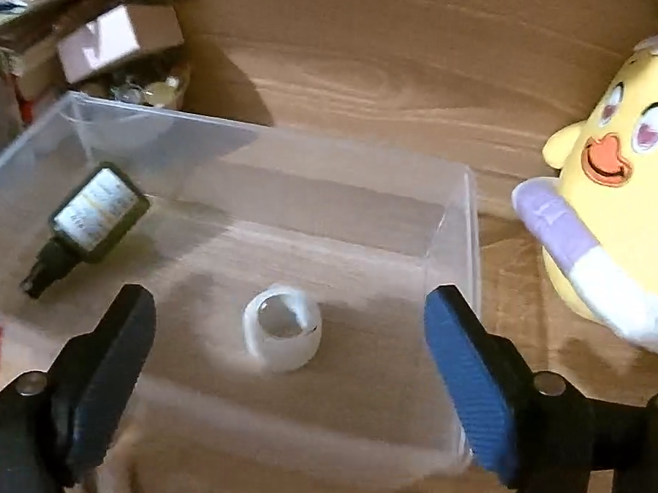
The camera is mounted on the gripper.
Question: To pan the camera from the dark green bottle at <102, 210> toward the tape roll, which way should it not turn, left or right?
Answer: left

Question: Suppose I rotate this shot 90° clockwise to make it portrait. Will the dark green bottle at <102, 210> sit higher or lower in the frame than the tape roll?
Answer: higher

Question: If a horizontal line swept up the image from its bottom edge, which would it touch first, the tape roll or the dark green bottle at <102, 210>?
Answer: the tape roll

